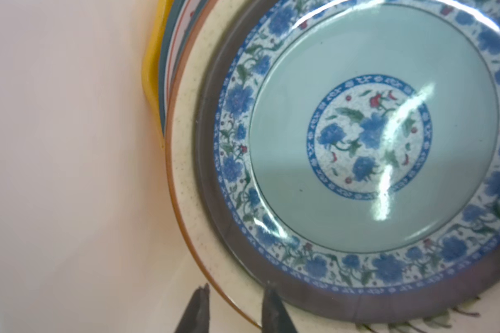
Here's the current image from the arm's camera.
[request] how far the small blue-patterned plate located at 394,121 from gripper fingers
I need it in centimeters. Answer in JSON.
[reply] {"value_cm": 9.8}
